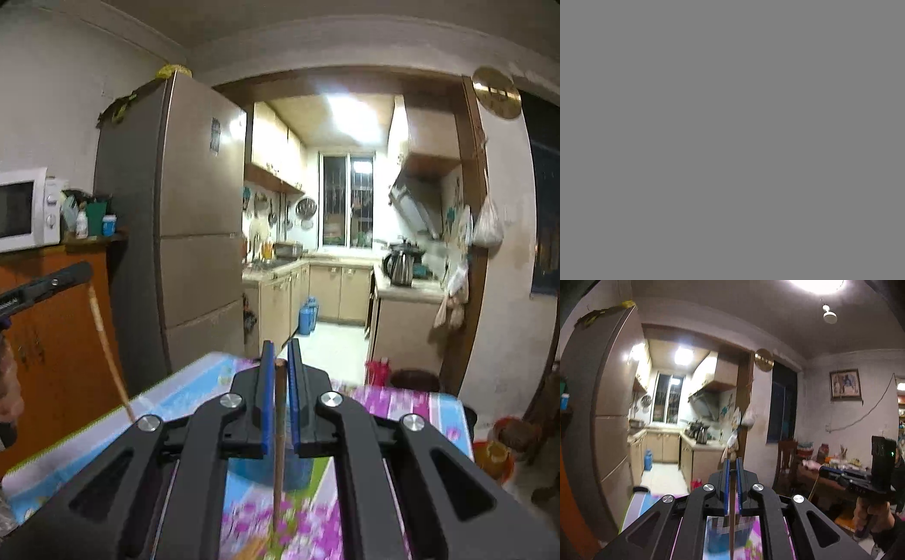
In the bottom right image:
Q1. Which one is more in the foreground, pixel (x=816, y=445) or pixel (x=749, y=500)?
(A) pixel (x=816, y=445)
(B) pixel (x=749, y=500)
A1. B

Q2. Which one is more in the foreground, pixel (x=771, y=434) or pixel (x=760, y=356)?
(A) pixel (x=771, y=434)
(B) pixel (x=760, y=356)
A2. B

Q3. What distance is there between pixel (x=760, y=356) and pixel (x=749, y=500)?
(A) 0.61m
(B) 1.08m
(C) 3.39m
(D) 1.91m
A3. D

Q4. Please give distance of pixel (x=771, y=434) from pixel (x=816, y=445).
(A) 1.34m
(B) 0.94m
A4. B

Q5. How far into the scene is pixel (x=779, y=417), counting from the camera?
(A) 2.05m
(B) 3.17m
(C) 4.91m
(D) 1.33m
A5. A

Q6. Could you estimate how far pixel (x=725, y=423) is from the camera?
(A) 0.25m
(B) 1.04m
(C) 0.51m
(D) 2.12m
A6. D

